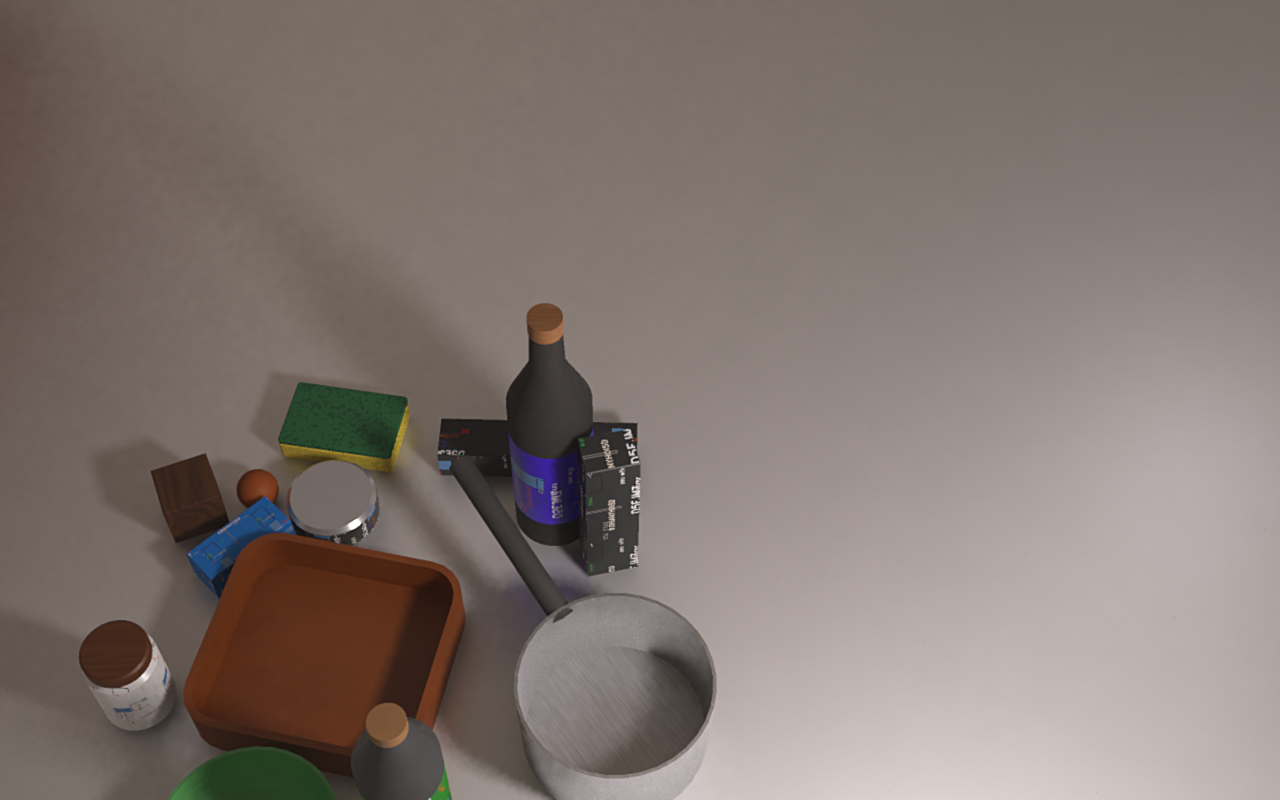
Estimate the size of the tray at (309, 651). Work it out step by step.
Actual size ≈ 21.8 cm
Endpoints: (207, 630), (447, 681)
Apparent size = √((447 - 207)² + (681 - 630)²) = 245 px
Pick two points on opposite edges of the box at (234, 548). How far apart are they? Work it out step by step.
Actual size ≈ 9.5 cm
Endpoints: (199, 578), (279, 511)
Apparent size = √((279 - 199)² + (578 - 511)²) = 104 px
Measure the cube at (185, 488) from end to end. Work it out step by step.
Actual size ≈ 7.2 cm
Endpoints: (177, 462), (201, 534)
Apparent size = √((201 - 177)² + (534 - 462)²) = 76 px
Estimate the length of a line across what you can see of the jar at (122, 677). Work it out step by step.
Actual size ≈ 6.2 cm
Endpoints: (93, 693), (161, 656)
Apparent size = √((161 - 93)² + (693 - 656)²) = 77 px
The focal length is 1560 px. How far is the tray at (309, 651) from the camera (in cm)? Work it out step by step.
Distance from the camera = focal length × actual size / apparent size = 1560 × 21.8 / 245 = 138.8 cm
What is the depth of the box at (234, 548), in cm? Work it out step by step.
Distance from the camera = focal length × actual size / apparent size = 1560 × 9.5 / 104 = 142.5 cm
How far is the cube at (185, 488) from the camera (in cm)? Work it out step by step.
Distance from the camera = focal length × actual size / apparent size = 1560 × 7.2 / 76 = 147.8 cm
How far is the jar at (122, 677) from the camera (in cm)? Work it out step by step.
Distance from the camera = focal length × actual size / apparent size = 1560 × 6.2 / 77 = 125.6 cm
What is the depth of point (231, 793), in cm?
132.7
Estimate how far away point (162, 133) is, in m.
1.810
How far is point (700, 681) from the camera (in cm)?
137.3
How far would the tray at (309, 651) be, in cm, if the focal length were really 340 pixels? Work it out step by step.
Distance from the camera = focal length × actual size / apparent size = 340 × 21.8 / 245 = 30.3 cm
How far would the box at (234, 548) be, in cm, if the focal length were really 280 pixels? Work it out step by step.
Distance from the camera = focal length × actual size / apparent size = 280 × 9.5 / 104 = 25.6 cm
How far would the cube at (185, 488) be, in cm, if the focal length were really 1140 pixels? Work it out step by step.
Distance from the camera = focal length × actual size / apparent size = 1140 × 7.2 / 76 = 108.0 cm
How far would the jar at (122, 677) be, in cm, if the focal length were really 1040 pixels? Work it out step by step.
Distance from the camera = focal length × actual size / apparent size = 1040 × 6.2 / 77 = 83.7 cm
